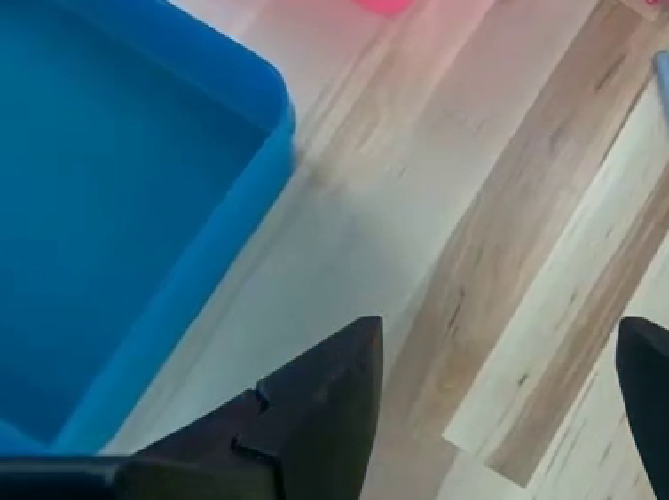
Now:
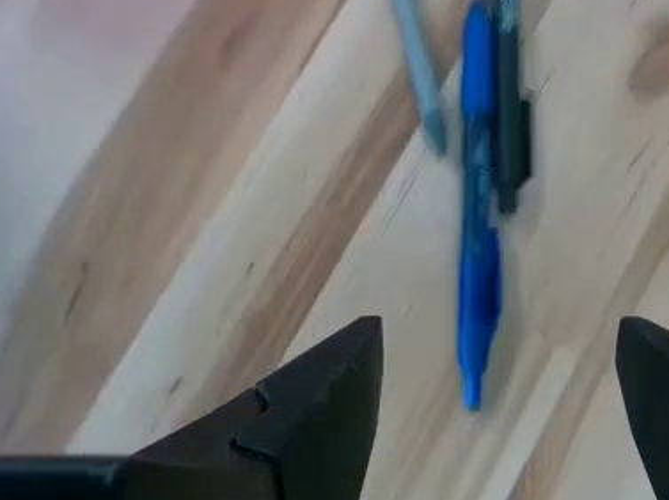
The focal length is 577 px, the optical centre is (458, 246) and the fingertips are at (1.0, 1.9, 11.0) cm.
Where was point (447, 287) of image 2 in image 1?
out of view
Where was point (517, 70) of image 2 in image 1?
out of view
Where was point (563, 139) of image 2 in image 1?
out of view
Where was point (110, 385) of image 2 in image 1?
[480, 375]
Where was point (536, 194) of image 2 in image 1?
out of view
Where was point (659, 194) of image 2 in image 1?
out of view
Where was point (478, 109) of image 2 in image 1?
out of view
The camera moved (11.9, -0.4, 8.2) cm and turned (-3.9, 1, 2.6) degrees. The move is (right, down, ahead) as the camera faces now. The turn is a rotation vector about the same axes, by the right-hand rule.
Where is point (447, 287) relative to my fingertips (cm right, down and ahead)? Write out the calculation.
Same point in image 1: out of view, so can't triangulate
Depth ≈ 19.7 cm
Right of the camera = (x - centre x) × depth / focal length = (447 - 458) × 19.7 / 577 = -0.4 cm
Down from the camera = (y - centre y) × depth / focal length = (287 - 246) × 19.7 / 577 = 1.4 cm
Offset = (right, down, depth) - fingertips = (-0.4, 1.4, 19.7) - (1.0, 1.9, 11.0) = (-1.4, -0.5, 8.7) cm
If I closed now, would that point be between the fingertips? no
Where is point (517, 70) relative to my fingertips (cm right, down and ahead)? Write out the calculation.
Same point in image 1: out of view, so can't triangulate
Depth ≈ 19.9 cm
Right of the camera = (x - centre x) × depth / focal length = (517 - 458) × 19.9 / 577 = 2.0 cm
Down from the camera = (y - centre y) × depth / focal length = (70 - 246) × 19.9 / 577 = -6.1 cm
Offset = (right, down, depth) - fingertips = (2.0, -6.1, 19.9) - (1.0, 1.9, 11.0) = (1.0, -8.0, 8.9) cm
If I closed now, would that point be between the fingertips? no
